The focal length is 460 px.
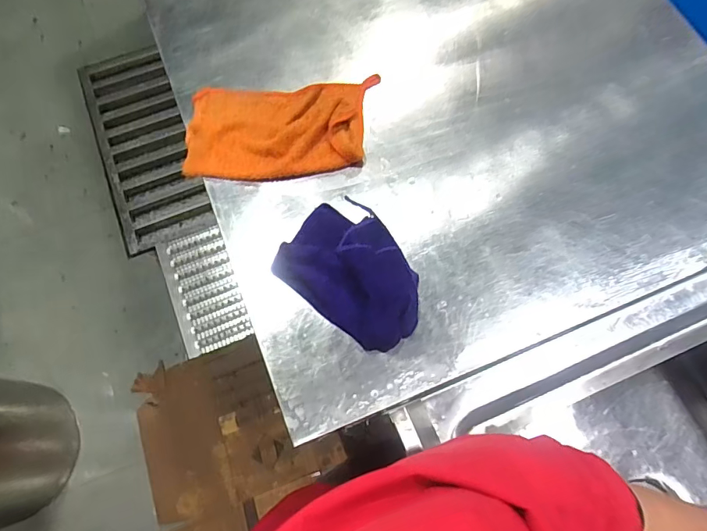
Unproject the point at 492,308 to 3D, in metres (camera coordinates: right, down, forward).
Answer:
(0.175, 0.053, 0.575)

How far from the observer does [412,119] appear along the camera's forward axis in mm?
663

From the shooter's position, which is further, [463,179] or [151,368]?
[151,368]

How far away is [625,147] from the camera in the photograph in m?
0.67

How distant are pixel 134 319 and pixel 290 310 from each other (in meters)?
0.98

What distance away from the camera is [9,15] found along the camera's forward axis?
1.74 meters

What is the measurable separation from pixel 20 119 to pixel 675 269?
1926 mm

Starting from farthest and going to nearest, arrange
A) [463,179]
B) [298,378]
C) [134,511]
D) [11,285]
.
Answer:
[11,285] > [134,511] > [463,179] > [298,378]

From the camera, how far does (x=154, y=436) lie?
1.25 meters

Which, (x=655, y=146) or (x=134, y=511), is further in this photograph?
(x=134, y=511)

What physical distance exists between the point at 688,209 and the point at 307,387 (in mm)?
550

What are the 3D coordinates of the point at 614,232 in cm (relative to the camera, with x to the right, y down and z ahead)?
(35.3, -4.5, 61.8)

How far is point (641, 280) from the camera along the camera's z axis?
584 millimetres

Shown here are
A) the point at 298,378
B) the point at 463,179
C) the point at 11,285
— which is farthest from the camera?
the point at 11,285

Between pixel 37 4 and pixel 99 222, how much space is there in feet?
3.31

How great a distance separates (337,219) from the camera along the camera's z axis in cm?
61.6

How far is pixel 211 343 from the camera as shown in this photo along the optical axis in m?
1.34

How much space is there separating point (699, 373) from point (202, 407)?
3.764ft

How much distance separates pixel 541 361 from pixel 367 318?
214 millimetres

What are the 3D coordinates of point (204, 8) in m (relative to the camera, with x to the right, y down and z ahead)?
(-0.244, -0.420, 0.747)

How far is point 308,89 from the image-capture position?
2.238 ft

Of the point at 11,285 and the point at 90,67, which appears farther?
the point at 90,67

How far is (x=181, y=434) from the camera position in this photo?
1.26m
